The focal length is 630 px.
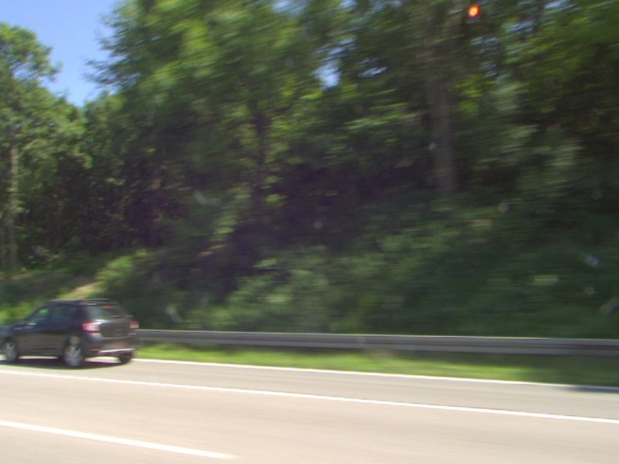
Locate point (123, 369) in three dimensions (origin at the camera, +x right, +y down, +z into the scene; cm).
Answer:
(-453, 320, 1475)

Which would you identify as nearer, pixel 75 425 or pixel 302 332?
pixel 75 425

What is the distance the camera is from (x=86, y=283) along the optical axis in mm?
29411

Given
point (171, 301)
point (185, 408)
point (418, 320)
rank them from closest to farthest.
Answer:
point (185, 408) < point (418, 320) < point (171, 301)

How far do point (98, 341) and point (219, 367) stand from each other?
10.2 feet

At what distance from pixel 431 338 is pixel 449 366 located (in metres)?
1.31

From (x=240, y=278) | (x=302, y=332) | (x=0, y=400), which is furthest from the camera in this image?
(x=240, y=278)

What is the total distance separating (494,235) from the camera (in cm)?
1939

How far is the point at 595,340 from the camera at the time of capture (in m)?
14.9

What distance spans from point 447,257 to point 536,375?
7.61 metres

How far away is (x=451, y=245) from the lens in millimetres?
20495

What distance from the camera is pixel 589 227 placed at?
62.2 ft

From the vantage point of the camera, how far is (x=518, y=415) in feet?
28.5

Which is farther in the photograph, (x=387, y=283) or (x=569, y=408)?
(x=387, y=283)

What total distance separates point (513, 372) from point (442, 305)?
132 inches

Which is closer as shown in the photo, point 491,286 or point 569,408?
point 569,408

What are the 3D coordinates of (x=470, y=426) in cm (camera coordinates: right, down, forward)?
(201, 235, 783)

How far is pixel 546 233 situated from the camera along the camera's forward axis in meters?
19.6

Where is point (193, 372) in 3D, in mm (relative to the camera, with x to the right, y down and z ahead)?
(-2709, 3134, 14311)

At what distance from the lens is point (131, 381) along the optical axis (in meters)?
12.4

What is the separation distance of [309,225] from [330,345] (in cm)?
931

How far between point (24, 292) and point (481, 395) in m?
26.6

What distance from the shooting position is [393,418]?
328 inches
